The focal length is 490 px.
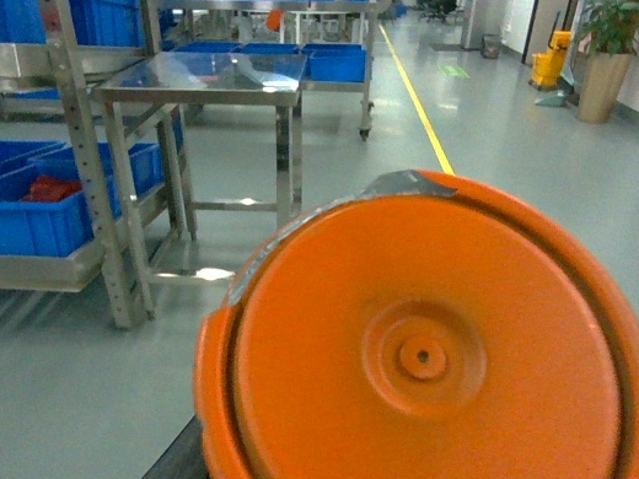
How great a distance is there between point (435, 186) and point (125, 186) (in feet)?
4.85

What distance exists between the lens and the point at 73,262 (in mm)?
1335

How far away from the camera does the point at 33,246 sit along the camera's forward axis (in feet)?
4.42

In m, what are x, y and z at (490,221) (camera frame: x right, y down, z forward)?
(0.025, -0.003, 0.072)

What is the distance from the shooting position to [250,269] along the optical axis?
77mm

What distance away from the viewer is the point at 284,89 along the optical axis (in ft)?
4.28

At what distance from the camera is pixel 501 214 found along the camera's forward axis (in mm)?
72

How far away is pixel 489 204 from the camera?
2.83 inches

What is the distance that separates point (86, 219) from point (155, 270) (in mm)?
274

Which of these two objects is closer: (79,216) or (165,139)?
(79,216)

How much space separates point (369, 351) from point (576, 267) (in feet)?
0.11

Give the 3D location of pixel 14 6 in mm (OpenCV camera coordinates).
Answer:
(-735, -561, 1187)

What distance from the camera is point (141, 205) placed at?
6.006ft

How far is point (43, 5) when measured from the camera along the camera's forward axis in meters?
1.13

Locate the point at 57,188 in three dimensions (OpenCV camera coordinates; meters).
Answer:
(-0.886, -0.172, 1.650)

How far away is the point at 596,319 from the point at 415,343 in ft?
0.08

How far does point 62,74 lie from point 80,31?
393 mm

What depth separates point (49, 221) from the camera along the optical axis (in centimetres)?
131.4

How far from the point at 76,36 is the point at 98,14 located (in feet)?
0.32
